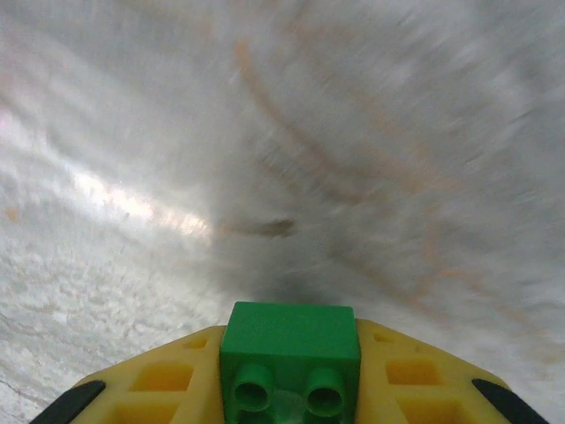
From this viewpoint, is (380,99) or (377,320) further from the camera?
(377,320)

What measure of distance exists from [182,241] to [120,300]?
0.033 m

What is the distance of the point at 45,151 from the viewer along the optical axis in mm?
98

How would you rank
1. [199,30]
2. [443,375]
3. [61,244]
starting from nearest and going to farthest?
[443,375]
[199,30]
[61,244]

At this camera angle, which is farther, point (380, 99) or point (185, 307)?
point (185, 307)

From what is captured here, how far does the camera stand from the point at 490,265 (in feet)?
0.334

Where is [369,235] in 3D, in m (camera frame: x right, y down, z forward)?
(0.025, 0.007, 0.101)

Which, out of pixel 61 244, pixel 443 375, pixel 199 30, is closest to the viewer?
pixel 443 375

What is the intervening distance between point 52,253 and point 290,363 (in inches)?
3.39

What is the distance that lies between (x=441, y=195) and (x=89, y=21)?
103 mm

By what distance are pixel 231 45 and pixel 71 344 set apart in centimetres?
11.5

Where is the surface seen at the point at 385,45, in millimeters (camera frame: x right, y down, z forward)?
(25, -41, 83)

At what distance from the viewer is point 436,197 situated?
9.6 centimetres

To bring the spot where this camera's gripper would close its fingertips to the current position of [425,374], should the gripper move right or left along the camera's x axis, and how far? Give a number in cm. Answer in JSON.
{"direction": "right", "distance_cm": 2.8}

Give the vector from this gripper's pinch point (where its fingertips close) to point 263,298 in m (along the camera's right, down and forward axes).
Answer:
(-0.008, -0.008, 0.017)

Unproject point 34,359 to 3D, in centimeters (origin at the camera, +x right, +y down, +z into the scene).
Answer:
(-9.2, 5.5, 12.6)

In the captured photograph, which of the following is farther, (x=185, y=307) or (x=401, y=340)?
(x=185, y=307)

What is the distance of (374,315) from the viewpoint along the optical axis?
0.110 m

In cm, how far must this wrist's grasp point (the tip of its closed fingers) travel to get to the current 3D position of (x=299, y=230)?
3.2

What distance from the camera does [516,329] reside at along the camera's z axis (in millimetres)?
109

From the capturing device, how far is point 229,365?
0.076m

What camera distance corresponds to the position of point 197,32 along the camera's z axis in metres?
0.085

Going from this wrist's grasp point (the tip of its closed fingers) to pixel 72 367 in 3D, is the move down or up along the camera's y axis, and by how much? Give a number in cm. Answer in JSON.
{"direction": "down", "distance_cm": 2.2}

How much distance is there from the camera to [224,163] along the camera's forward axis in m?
0.096

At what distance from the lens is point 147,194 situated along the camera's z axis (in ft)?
0.331
